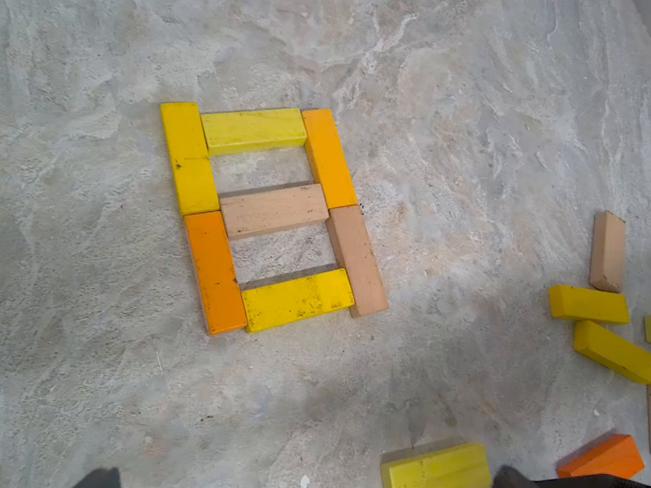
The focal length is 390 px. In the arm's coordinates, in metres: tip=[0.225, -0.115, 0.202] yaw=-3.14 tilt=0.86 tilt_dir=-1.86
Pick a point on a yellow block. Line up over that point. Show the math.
Yellow block: pixel (421, 480)
Spot straight below the gripper: (217, 433)
Error right in the image ~ 0.151 m
Error up in the image ~ -0.034 m
Image right, in the arm's axes = (cos(yaw), sin(yaw)) = (cos(-3.14), sin(-3.14)) = (-1.000, -0.002)
Image up, in the arm's axes = (-sin(yaw), cos(yaw)) = (0.002, -1.000)
Move = error right * image right + error up * image up = 0.151 * (-1.000, -0.002) + (-0.034) * (0.002, -1.000) = (-0.151, 0.034) m
New position = tip + move = (0.225, -0.115) + (-0.151, 0.034) = (0.074, -0.081) m
Distance to move = sqrt((-0.151)**2 + 0.034**2) = 0.155 m
Lined up before moving (within 0.02 m)? 0.155 >= 0.02, so no
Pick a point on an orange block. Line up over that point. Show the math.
Orange block: pixel (222, 298)
Spot straight below the gripper: (217, 433)
Error right in the image ~ -0.005 m
Error up in the image ~ 0.085 m
Image right, in the arm's axes = (cos(yaw), sin(yaw)) = (cos(-3.14), sin(-3.14)) = (-1.000, -0.002)
Image up, in the arm's axes = (-sin(yaw), cos(yaw)) = (0.002, -1.000)
Move = error right * image right + error up * image up = -0.005 * (-1.000, -0.002) + 0.085 * (0.002, -1.000) = (0.005, -0.085) m
New position = tip + move = (0.225, -0.115) + (0.005, -0.085) = (0.230, -0.200) m
Distance to move = sqrt(0.005**2 + (-0.085)**2) = 0.085 m
Lined up before moving (within 0.02 m)? 0.085 >= 0.02, so no
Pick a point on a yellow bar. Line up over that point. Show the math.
Yellow bar: pixel (237, 132)
Spot straight below the gripper: (217, 433)
Error right in the image ~ -0.002 m
Error up in the image ~ 0.216 m
Image right, in the arm's axes = (cos(yaw), sin(yaw)) = (cos(-3.14), sin(-3.14)) = (-1.000, -0.002)
Image up, in the arm's axes = (-sin(yaw), cos(yaw)) = (0.002, -1.000)
Move = error right * image right + error up * image up = -0.002 * (-1.000, -0.002) + 0.216 * (0.002, -1.000) = (0.002, -0.216) m
New position = tip + move = (0.225, -0.115) + (0.002, -0.216) = (0.227, -0.331) m
Distance to move = sqrt(0.002**2 + (-0.216)**2) = 0.216 m
Lined up before moving (within 0.02 m)? 0.216 >= 0.02, so no
